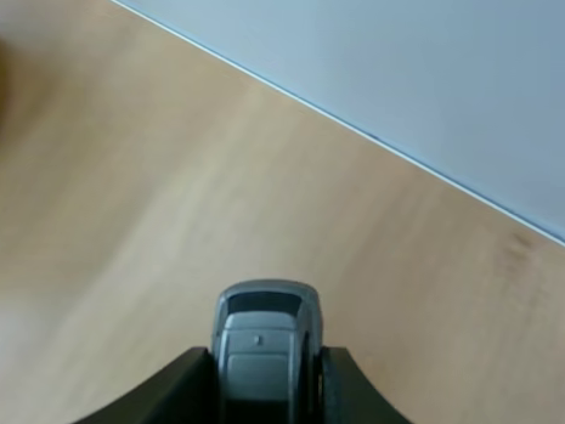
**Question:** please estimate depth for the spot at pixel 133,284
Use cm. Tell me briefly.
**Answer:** 19.7 cm from the camera.

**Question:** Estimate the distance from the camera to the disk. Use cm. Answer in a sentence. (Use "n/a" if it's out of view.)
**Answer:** n/a

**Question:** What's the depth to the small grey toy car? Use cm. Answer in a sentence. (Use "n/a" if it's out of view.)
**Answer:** I'd estimate 10.0 cm.

